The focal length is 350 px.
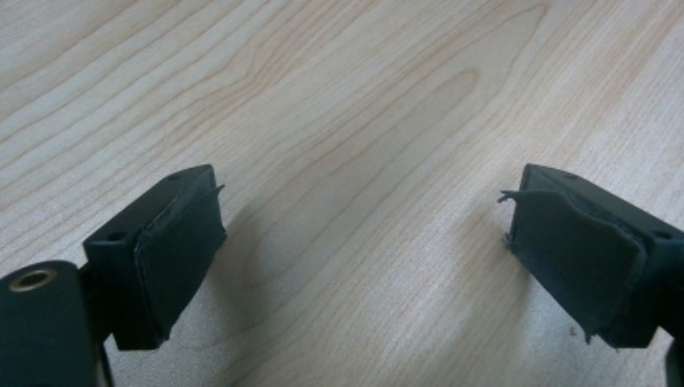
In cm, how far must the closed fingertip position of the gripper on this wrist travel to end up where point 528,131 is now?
6.0

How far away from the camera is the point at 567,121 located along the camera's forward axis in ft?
0.388

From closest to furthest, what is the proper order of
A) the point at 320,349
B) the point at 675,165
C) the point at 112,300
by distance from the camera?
the point at 112,300 → the point at 320,349 → the point at 675,165

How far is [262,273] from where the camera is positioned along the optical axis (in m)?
0.099

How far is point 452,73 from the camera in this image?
0.412ft

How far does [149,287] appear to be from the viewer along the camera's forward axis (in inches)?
2.47

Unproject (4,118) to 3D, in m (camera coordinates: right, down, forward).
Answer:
(-0.114, -0.025, 0.117)

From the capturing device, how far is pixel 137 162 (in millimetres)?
111

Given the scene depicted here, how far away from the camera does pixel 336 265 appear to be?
9.9 cm

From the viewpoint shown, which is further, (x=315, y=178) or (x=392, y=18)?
(x=392, y=18)

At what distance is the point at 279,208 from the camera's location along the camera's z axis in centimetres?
10.6

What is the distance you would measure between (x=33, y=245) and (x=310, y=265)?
0.267ft

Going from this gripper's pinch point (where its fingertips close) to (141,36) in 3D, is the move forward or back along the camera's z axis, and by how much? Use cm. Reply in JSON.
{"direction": "forward", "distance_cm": 1.8}

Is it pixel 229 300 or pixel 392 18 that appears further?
pixel 392 18

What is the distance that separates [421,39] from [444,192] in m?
0.063

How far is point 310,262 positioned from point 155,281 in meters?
0.044

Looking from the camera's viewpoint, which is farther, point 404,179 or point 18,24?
point 18,24

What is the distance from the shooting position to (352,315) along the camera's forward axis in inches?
3.72

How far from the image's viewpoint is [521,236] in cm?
9.1

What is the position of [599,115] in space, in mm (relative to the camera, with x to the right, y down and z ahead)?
(88, -27, 119)

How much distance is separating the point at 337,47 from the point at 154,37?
7.0 centimetres

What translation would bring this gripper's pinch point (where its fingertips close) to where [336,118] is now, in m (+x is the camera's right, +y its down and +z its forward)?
(-0.012, -0.033, 0.005)

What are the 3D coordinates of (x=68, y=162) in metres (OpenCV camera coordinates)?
(-0.088, -0.010, 0.111)

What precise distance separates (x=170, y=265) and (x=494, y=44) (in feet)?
0.430

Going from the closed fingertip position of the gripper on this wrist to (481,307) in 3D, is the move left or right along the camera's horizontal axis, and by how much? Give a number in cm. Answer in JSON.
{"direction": "right", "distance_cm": 2.9}

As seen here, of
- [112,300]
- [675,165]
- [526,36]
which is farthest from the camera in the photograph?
[526,36]

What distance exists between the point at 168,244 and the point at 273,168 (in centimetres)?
4.8
